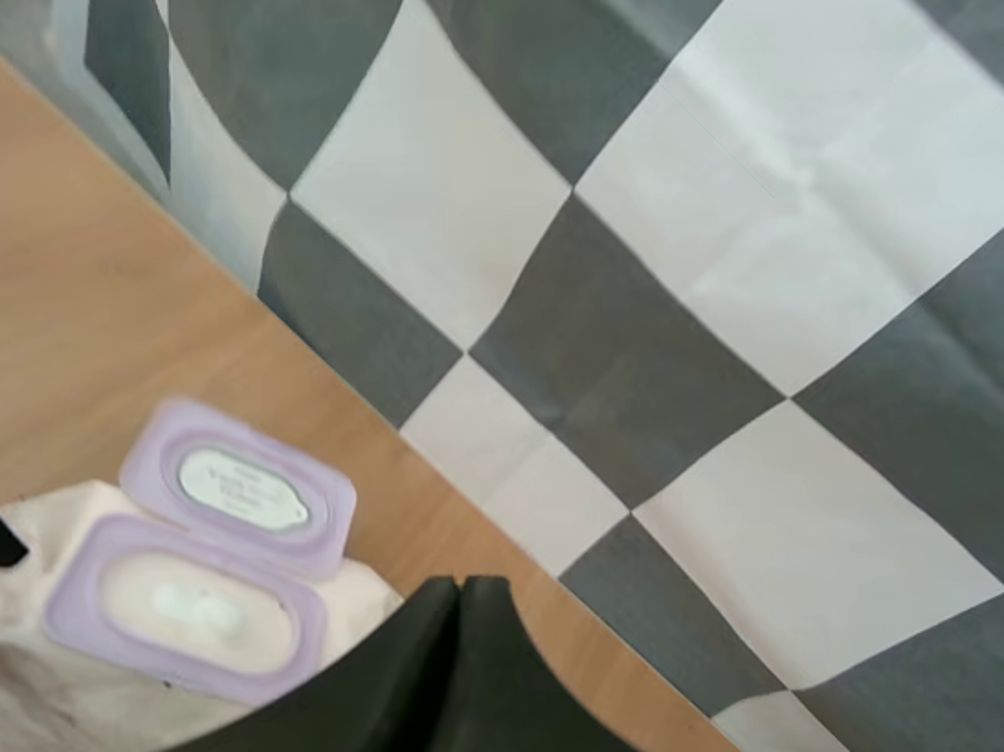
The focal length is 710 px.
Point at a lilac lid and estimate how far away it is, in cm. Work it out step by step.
Position in the image: (217, 477)
Edge pixels: (141, 438), (344, 540)
Apparent span = √((344 - 141)² + (540 - 438)²) = 227 px
True span ≈ 11.0 cm
Distance = focal length · true span / apparent span = 710 · 11.0 / 227 = 34.4 cm
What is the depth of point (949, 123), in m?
0.288
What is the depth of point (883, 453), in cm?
36.0
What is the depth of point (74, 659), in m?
0.281
